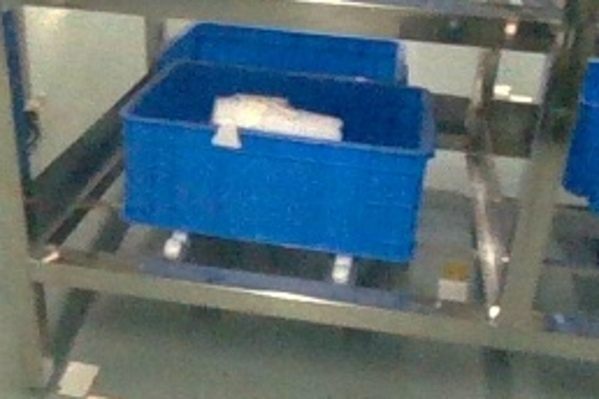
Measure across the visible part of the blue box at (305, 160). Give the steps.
True span ~ 40.6 cm
Endpoints: (125, 135), (424, 177)
Span in the image = sqrt((424 - 125)**2 + (177 - 135)**2) = 302 px
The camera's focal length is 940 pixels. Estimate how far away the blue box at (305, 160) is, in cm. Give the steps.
Depth = focal length * true span / span in the image = 940 * 40.6 / 302 = 126.4 cm
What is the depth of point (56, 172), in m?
1.437
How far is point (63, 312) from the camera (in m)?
1.579
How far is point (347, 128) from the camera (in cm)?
152.8
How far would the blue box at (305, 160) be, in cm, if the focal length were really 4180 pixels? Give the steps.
Depth = focal length * true span / span in the image = 4180 * 40.6 / 302 = 561.9 cm
